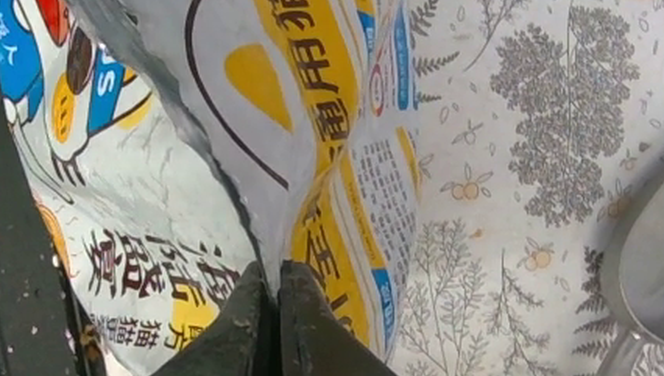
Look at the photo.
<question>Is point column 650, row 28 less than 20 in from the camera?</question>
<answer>Yep</answer>
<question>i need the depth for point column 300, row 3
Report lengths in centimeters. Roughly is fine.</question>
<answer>17 cm</answer>
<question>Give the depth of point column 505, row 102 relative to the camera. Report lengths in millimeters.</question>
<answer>411 mm</answer>
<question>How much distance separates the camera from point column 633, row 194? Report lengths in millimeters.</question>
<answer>425 mm</answer>
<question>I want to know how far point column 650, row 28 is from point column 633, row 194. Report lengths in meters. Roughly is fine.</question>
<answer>0.10 m</answer>
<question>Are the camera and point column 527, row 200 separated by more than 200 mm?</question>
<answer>Yep</answer>
